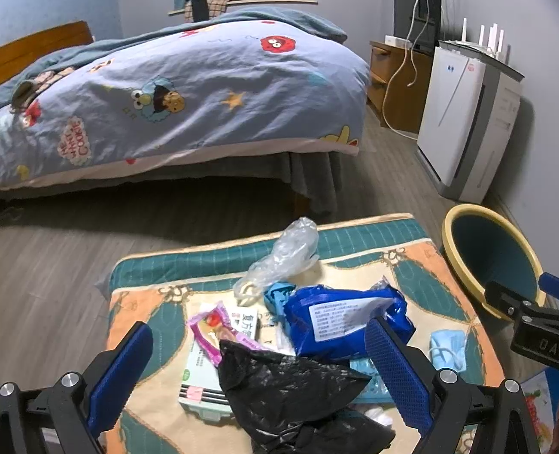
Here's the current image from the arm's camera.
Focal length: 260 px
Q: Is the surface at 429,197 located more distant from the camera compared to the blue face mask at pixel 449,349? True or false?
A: True.
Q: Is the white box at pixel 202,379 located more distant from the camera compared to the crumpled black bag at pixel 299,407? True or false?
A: True.
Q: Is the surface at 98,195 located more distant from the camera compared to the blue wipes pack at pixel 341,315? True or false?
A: True.
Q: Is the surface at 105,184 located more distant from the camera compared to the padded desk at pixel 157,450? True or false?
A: True.
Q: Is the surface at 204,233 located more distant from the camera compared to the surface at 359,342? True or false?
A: True.
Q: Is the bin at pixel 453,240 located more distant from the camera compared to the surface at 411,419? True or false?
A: True.
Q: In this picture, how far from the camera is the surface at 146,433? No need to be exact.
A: About 19cm.
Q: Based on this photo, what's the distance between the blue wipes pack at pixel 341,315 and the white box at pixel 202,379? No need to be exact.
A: About 16cm, straight-line.
